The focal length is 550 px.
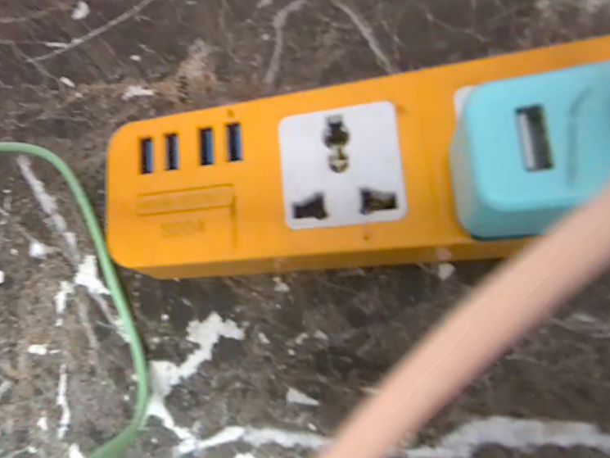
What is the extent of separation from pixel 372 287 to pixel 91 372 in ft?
0.355

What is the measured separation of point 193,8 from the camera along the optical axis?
22.4 centimetres

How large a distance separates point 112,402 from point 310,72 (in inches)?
5.45

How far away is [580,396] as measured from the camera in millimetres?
188

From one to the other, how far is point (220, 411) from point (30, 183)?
120 millimetres

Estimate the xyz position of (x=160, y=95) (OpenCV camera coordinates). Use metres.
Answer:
(-0.060, -0.052, 0.220)

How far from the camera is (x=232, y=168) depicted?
7.03 inches

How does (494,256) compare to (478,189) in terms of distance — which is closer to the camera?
(478,189)

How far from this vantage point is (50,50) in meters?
0.230

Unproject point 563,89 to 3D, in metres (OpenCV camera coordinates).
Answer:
(0.048, -0.026, 0.125)

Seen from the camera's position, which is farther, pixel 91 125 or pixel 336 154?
pixel 91 125

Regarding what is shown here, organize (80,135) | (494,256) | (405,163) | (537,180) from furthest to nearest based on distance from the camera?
1. (80,135)
2. (494,256)
3. (405,163)
4. (537,180)

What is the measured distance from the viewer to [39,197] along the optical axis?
21.9 cm

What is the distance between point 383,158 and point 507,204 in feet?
0.179

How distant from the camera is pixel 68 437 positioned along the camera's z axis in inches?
7.88

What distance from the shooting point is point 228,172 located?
179 mm

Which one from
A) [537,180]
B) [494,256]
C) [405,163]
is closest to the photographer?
[537,180]

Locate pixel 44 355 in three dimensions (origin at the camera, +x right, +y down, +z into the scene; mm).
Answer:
(-104, 49, 207)

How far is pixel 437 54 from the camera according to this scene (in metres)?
0.209

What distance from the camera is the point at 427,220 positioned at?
169 millimetres

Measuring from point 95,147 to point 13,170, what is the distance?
42mm

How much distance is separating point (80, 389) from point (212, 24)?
0.147 meters

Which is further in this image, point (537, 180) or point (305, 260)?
point (305, 260)
